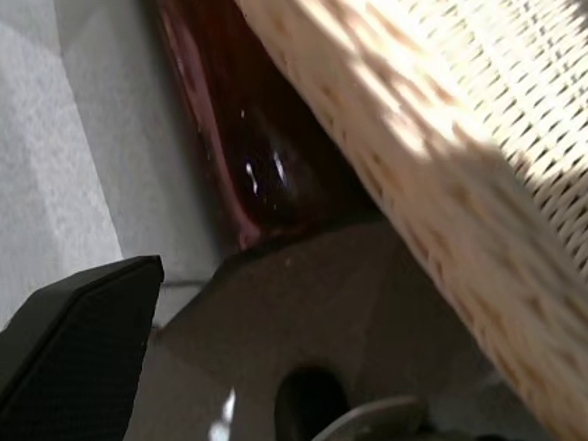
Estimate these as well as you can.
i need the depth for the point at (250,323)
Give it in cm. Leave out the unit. 49.4
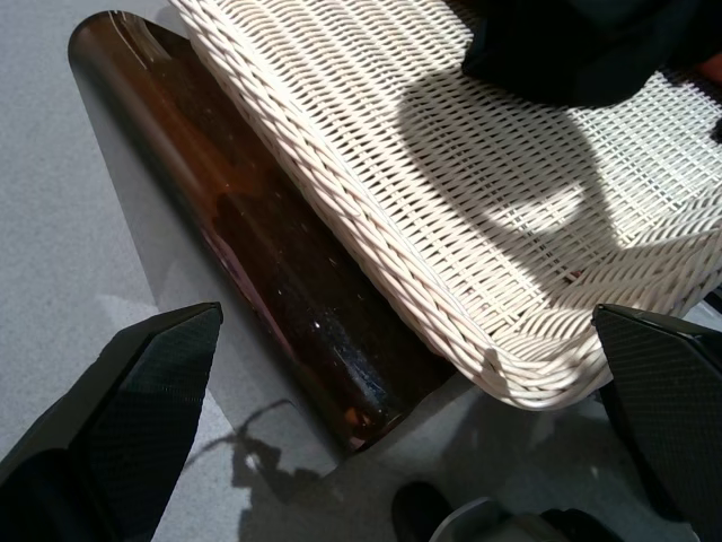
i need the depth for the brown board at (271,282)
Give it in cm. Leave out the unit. 22.5
